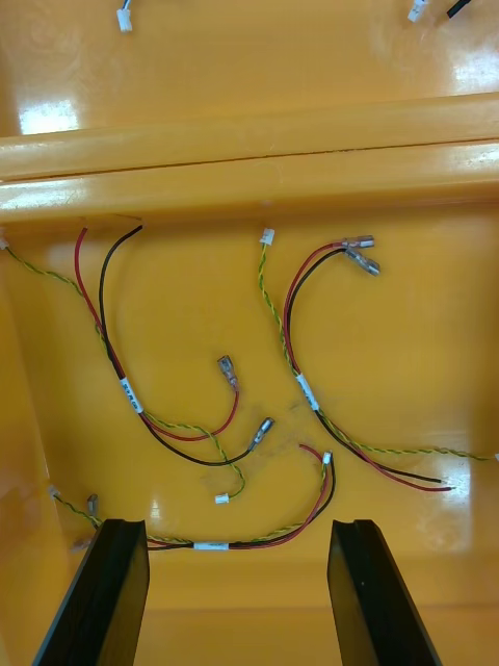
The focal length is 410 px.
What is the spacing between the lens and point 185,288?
0.228m

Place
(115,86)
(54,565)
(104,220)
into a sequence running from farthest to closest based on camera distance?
(54,565) > (115,86) > (104,220)

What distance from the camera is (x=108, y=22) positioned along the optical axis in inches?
7.73

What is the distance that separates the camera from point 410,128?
0.146 meters

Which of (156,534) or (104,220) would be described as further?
(156,534)

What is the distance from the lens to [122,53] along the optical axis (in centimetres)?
20.0

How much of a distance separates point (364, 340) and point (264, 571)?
0.172 m

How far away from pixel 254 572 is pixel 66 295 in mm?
218

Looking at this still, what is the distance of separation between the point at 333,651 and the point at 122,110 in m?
0.341

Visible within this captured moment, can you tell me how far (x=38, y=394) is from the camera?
0.249 m

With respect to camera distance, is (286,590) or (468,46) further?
(286,590)

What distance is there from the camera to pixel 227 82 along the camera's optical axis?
20.1cm

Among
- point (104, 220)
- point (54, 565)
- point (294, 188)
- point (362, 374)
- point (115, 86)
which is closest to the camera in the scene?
point (294, 188)

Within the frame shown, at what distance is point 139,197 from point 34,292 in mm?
114

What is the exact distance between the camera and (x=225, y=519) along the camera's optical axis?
0.872ft

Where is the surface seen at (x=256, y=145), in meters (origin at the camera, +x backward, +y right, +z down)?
(-0.150, 0.006, -0.069)

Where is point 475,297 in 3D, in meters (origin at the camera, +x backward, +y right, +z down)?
(-0.223, 0.129, -0.020)

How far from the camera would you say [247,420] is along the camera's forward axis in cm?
24.7

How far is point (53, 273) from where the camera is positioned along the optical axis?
0.229 metres

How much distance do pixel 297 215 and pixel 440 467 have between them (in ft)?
0.576

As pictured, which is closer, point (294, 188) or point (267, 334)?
point (294, 188)

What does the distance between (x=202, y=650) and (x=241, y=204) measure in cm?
28.0

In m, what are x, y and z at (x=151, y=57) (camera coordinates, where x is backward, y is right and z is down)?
(-0.200, -0.044, -0.135)
